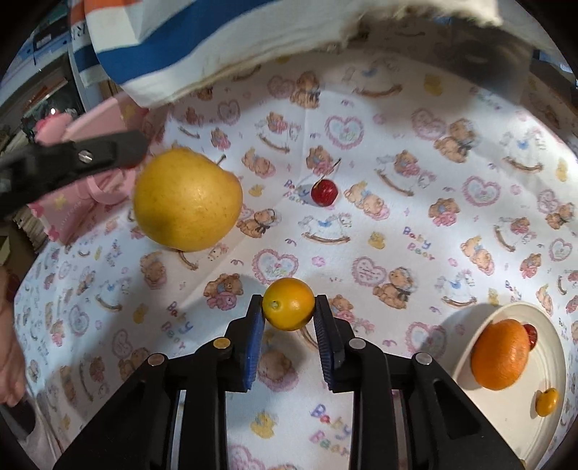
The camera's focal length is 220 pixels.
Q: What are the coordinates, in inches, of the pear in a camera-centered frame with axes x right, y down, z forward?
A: [-2.5, -1.1, 5.0]
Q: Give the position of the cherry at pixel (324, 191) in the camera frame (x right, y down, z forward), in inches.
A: [1.2, -1.9, 7.7]
